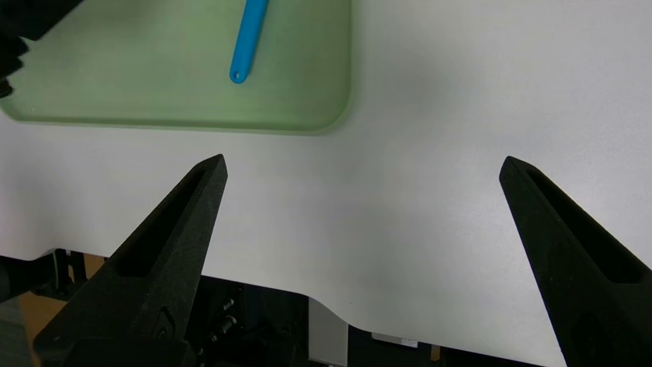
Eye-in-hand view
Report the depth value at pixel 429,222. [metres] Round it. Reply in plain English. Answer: In camera coordinates, pixel 429,222 has a depth of 0.27 m.
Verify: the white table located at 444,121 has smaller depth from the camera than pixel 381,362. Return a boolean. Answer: True
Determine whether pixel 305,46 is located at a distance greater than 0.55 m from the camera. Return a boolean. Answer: False
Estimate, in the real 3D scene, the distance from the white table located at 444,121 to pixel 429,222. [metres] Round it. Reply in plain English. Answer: In the real scene, the white table located at 444,121 and pixel 429,222 are separated by 0.08 m, point to point.
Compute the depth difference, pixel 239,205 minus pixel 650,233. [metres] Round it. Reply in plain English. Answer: The difference in camera distance, pixel 239,205 minus pixel 650,233, is 0.09 m.
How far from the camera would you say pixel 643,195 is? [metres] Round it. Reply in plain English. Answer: The distance from the camera to pixel 643,195 is 0.22 m.
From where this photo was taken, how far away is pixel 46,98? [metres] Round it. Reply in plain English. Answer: From the lens, pixel 46,98 is about 0.36 m away.
